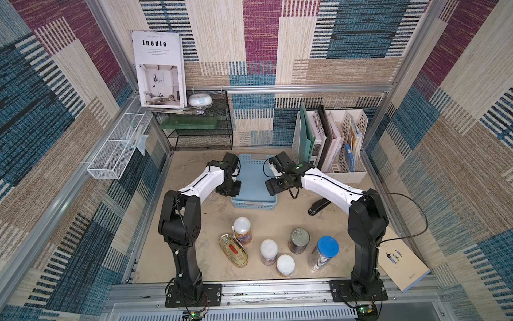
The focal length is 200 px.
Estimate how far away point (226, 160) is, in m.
0.79
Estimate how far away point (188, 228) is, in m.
0.51
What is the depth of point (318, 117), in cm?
96.1
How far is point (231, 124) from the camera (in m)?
1.12
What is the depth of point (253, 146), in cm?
126.1
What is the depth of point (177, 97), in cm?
82.2
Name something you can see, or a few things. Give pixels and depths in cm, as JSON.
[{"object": "dark tomato tin can", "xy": [300, 238], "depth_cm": 78.4}, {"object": "orange fruit can white lid", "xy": [286, 263], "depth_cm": 75.9}, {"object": "pink book in organizer", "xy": [333, 157], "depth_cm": 99.1}, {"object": "clear tube blue lid", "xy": [327, 247], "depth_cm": 66.2}, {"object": "blue book in organizer", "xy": [348, 147], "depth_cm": 97.6}, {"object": "black binder in organizer", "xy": [322, 112], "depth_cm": 93.9}]
